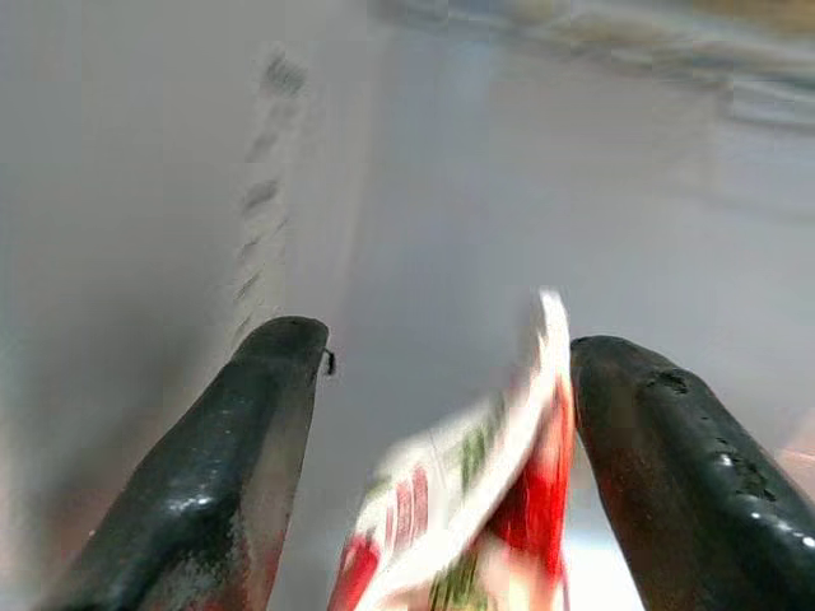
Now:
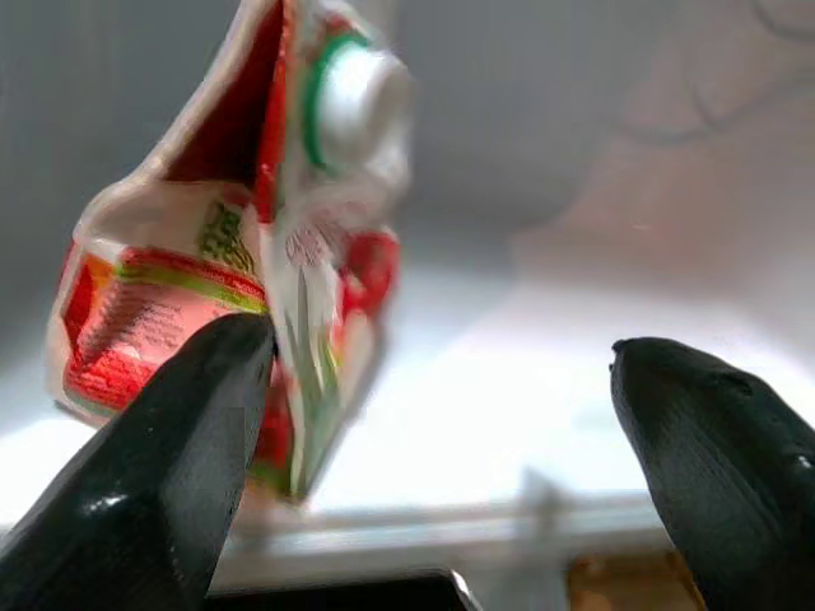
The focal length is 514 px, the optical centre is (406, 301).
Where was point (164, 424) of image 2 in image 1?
on the gripper
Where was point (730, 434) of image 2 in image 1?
on the gripper
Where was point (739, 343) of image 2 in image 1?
out of view
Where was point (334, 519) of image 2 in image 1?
out of view
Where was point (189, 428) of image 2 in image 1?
on the gripper
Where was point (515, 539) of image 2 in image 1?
out of view
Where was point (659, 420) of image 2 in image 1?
on the gripper
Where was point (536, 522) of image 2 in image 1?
out of view
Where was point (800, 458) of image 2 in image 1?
on the gripper
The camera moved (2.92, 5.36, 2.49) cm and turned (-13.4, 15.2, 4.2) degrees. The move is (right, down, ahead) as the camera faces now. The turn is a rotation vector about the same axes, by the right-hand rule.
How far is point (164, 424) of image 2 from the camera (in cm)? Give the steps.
Match in image 1: it moves with the camera, so can't triangulate
Estimated depth ≈ 6.3 cm
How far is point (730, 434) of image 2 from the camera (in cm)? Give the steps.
Match in image 1: it moves with the camera, so can't triangulate
Estimated depth ≈ 6.8 cm
